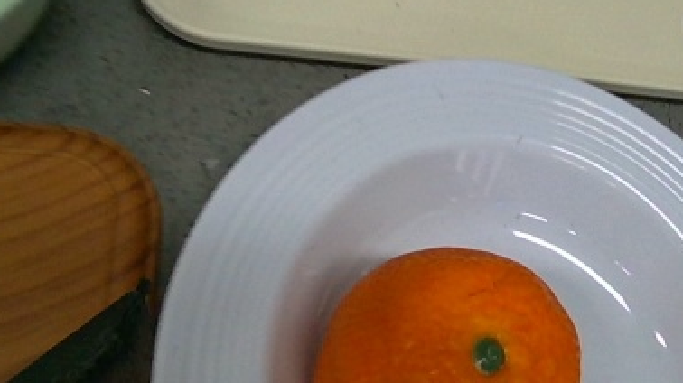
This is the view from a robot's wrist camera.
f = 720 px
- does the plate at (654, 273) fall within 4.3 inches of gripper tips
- no
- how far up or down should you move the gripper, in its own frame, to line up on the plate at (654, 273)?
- 3.4 inches down
